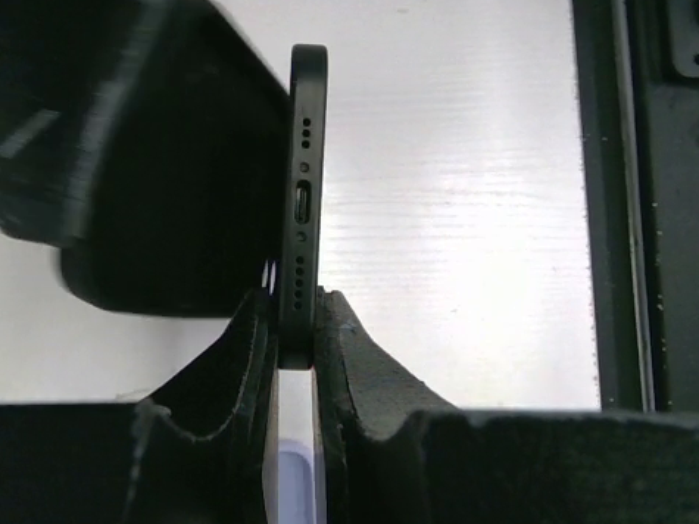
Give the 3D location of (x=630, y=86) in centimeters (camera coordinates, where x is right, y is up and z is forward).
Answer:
(14.5, 9.1, 30.5)

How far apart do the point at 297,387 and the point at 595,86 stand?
21.5 cm

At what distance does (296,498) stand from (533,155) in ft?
0.661

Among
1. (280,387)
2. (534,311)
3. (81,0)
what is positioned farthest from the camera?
(534,311)

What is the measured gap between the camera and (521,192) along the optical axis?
0.959 ft

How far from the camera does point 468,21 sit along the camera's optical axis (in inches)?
11.33

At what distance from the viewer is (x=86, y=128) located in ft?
0.303

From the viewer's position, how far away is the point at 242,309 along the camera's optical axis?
0.126m

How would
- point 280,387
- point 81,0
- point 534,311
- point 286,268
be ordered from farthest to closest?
point 534,311
point 280,387
point 286,268
point 81,0

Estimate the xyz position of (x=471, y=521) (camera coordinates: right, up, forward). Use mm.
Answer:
(7, -14, 33)

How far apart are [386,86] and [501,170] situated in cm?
7.0

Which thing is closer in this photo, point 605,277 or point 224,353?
point 224,353

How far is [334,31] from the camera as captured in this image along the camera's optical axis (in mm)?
278

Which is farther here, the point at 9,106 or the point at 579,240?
the point at 579,240

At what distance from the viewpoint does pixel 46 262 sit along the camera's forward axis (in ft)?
0.848

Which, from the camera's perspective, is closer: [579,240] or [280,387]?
[280,387]

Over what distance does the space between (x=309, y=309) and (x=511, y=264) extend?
190 millimetres

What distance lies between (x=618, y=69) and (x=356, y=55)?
5.49 inches

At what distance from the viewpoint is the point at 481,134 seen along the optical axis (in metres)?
0.289

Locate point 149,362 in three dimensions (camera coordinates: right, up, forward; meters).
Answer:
(-0.093, -0.047, 0.265)

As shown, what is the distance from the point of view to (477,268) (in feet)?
0.946

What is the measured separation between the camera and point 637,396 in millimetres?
306

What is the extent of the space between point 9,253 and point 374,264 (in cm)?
17.2
